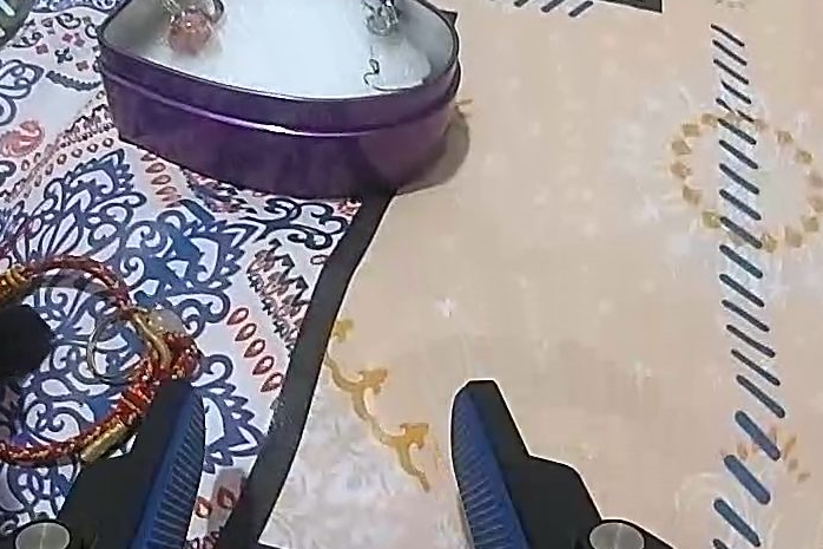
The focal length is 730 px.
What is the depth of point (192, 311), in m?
0.175
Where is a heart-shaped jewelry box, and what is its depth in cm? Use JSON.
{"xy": [313, 149], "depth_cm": 18.8}
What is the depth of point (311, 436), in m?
0.147
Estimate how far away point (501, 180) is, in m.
0.203
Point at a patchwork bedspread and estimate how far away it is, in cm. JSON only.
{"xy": [738, 287], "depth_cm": 17.3}
